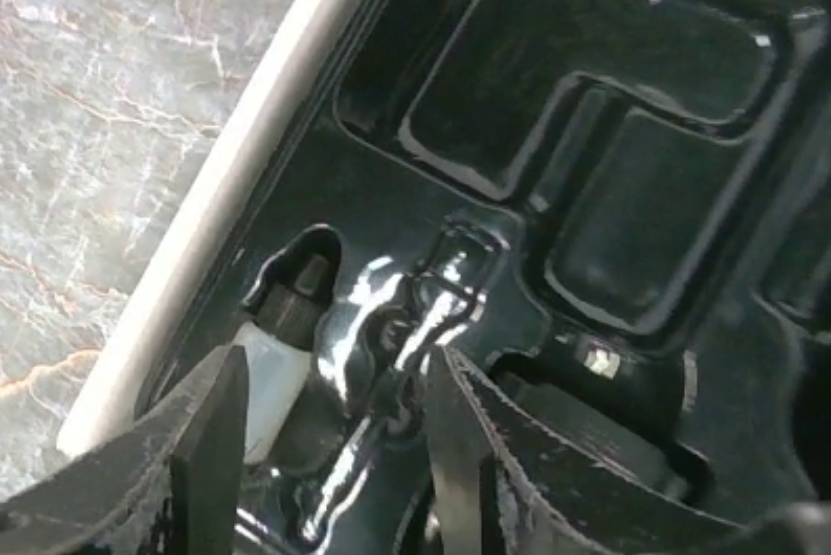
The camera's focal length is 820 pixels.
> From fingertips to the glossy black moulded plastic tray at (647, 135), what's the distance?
roughly 11.0 centimeters
